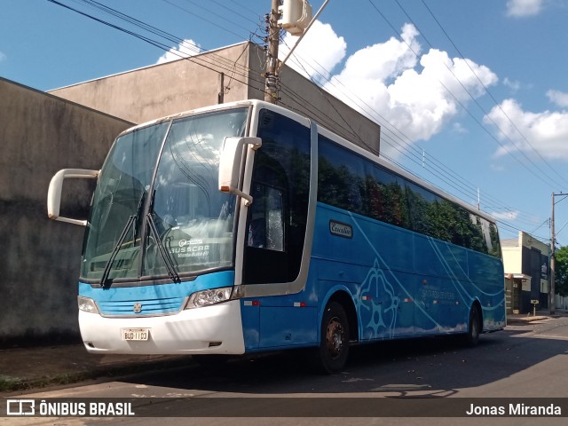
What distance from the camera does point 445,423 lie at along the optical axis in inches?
241

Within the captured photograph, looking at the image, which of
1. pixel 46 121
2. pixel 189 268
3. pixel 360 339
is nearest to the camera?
pixel 189 268

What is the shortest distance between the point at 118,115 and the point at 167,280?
17.4 metres

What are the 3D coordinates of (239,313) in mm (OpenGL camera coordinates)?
(-529, -1190, -6836)

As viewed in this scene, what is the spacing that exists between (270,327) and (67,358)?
419 centimetres

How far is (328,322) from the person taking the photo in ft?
28.8

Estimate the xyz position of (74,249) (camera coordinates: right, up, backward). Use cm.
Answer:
(-432, -76, -1197)

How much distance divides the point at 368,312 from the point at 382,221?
1.85 m

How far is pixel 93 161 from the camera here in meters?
12.4

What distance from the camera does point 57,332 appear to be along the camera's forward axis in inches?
448

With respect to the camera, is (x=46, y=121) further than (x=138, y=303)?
Yes

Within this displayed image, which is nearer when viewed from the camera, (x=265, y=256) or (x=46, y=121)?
(x=265, y=256)

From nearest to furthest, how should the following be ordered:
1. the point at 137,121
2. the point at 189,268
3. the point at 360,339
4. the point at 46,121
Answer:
the point at 189,268 < the point at 360,339 < the point at 46,121 < the point at 137,121

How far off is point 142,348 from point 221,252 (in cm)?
156

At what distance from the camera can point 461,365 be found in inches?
448

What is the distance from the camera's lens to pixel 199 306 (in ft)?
22.4

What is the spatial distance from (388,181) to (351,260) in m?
2.64

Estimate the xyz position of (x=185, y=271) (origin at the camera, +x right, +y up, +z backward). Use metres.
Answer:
(-1.20, -0.70, -7.02)

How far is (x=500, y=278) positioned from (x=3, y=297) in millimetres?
14799

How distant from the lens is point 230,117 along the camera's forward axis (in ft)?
25.3

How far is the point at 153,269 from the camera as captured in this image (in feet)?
23.7

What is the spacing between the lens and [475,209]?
1708cm

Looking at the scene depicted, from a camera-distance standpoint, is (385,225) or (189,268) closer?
(189,268)
